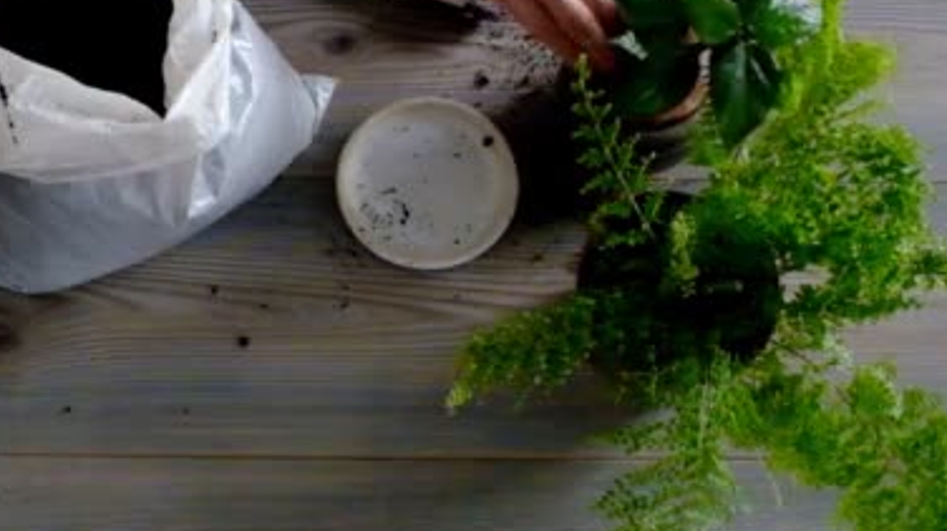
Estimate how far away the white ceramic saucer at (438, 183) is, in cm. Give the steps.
Opposite edges: (334, 183), (519, 183)
Physical span ≈ 14.6 cm
Apparent span = 519 − 334 = 185 px
Focal length ≈ 1130 px
Distance from the camera = focal length × physical span ÷ apparent span = 1130 × 14.6 ÷ 185 = 89.2 cm
